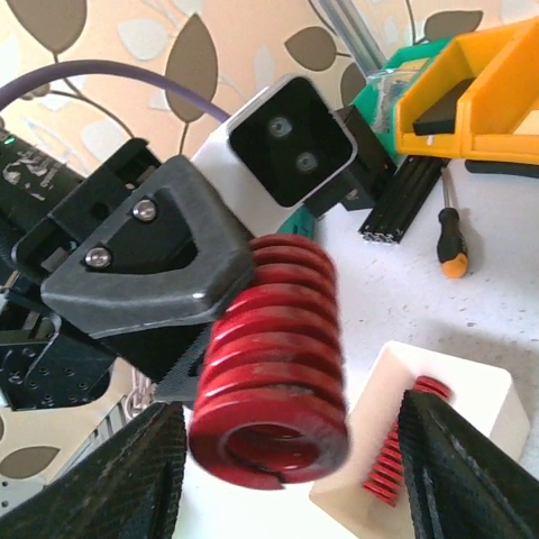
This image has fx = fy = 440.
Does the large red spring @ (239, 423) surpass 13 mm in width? yes
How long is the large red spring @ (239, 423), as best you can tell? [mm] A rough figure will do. It's 54 mm long.
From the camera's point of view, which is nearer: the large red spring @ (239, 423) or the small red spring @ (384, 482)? The large red spring, it seems.
